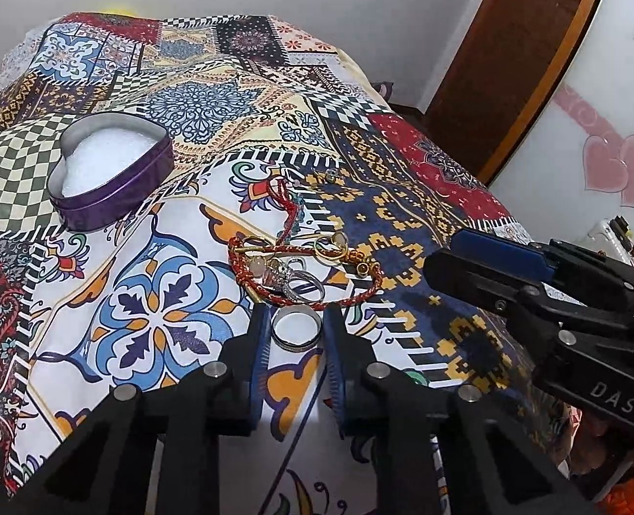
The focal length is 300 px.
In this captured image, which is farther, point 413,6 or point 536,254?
point 413,6

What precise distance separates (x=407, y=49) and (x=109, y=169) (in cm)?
201.4

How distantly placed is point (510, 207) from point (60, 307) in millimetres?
1341

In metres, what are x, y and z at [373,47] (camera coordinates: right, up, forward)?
(0.361, 1.248, 1.451)

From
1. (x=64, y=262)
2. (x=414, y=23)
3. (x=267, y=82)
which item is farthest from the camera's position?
(x=414, y=23)

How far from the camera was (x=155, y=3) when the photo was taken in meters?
0.776

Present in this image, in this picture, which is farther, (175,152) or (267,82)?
(267,82)

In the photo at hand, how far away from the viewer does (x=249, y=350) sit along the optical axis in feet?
0.297

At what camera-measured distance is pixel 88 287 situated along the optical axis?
0.138 metres

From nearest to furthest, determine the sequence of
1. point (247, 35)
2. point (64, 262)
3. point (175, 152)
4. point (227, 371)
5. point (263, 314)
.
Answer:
point (227, 371) < point (263, 314) < point (64, 262) < point (175, 152) < point (247, 35)

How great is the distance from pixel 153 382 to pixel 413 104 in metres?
2.410

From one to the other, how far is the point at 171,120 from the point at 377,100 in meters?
0.460

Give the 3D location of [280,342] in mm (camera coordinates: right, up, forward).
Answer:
(-15, -35, 120)

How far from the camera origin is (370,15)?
1250 millimetres

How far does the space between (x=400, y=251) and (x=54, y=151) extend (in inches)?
11.75

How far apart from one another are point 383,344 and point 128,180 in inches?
7.11

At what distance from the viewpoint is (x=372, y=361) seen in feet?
0.291

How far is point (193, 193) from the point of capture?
16.6 centimetres

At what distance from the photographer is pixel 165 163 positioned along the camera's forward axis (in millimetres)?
195

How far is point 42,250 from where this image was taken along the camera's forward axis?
0.144 meters

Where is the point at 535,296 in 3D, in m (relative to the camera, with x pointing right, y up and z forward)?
(0.082, -0.016, 0.090)

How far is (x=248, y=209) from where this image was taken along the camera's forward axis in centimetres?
16.7

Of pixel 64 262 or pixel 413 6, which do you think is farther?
pixel 413 6
